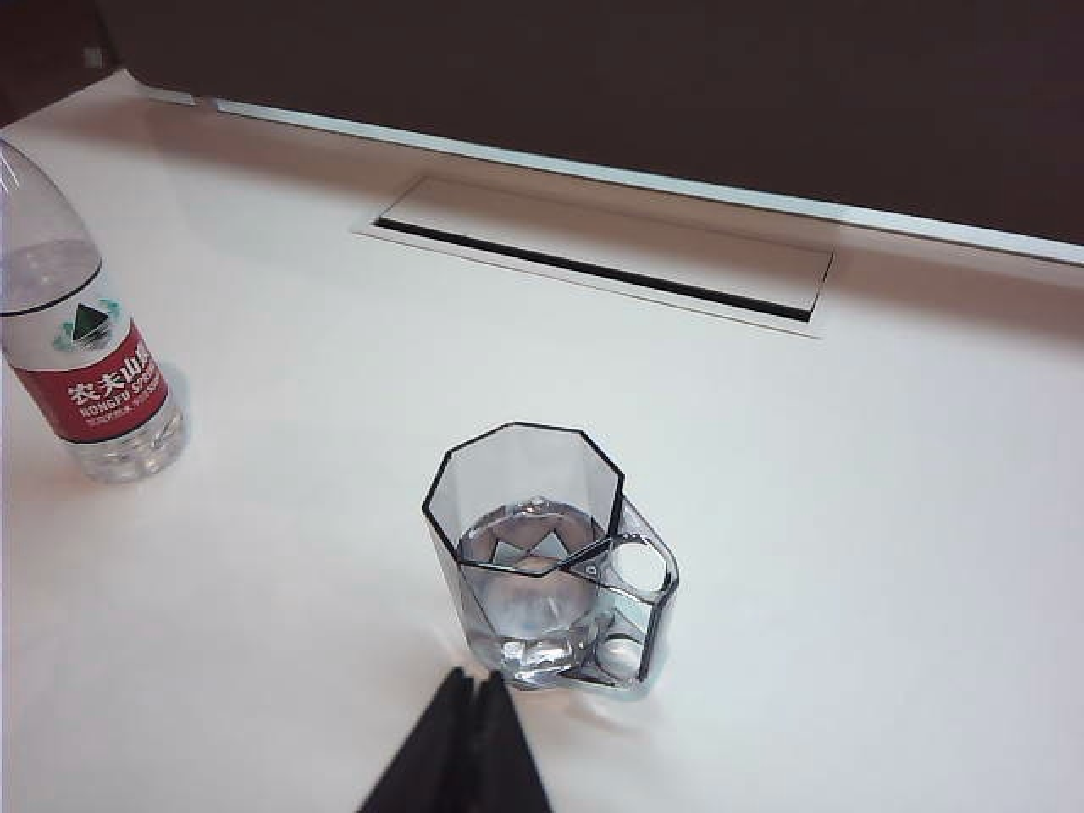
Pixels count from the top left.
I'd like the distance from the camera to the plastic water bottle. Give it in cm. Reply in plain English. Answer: In this image, the depth of the plastic water bottle is roughly 39.2 cm.
